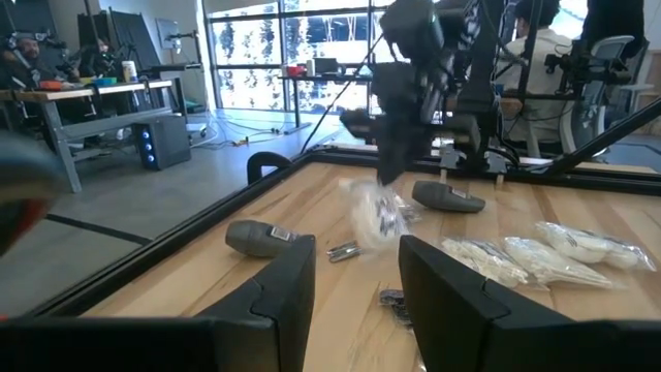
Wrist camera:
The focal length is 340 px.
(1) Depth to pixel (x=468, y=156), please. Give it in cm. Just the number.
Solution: 68.3
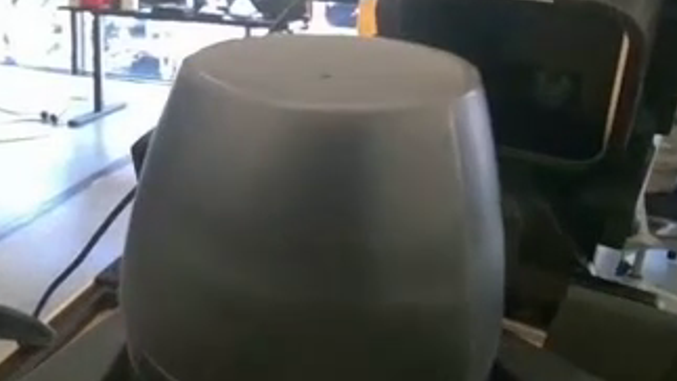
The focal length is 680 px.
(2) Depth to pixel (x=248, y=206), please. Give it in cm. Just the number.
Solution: 6.9
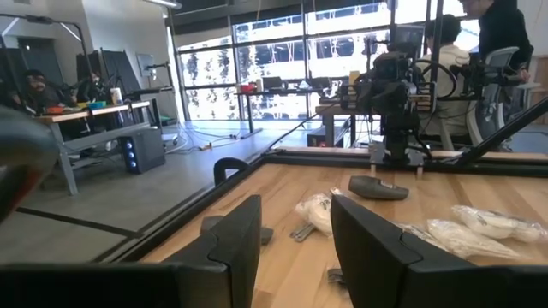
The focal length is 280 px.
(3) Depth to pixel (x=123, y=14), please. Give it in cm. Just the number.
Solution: 449.8
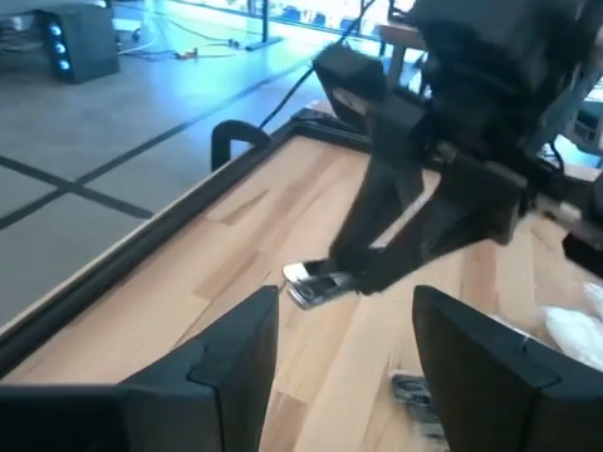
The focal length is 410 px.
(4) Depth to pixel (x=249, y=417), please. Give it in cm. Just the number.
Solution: 7.4
